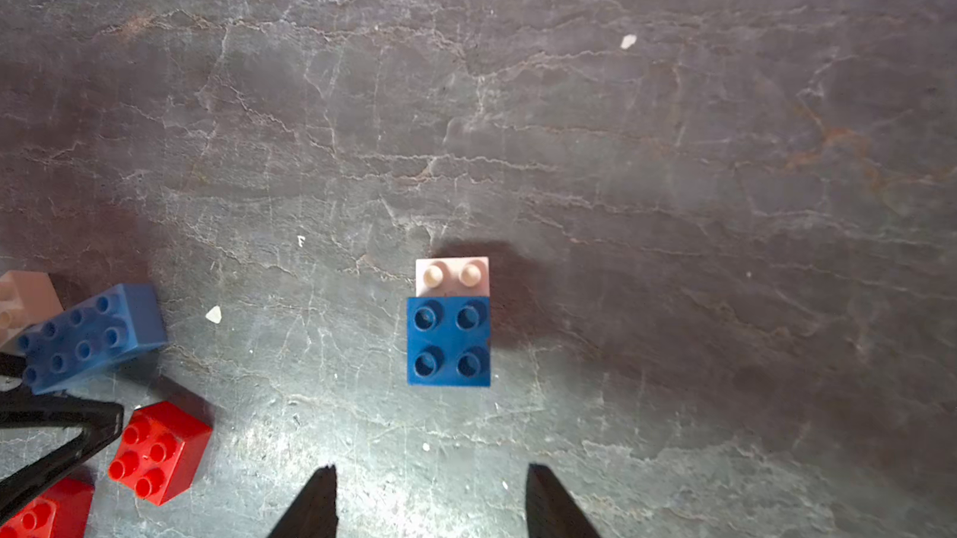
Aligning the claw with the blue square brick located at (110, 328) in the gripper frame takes 6.2 in left and 1.0 in down.
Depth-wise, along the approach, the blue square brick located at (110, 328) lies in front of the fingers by 3.9 in.
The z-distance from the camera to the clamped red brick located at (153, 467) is 7.5 in.
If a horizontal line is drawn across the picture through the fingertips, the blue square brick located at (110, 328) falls above it.
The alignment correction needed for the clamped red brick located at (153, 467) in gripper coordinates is 5.1 in left and 3.0 in down.
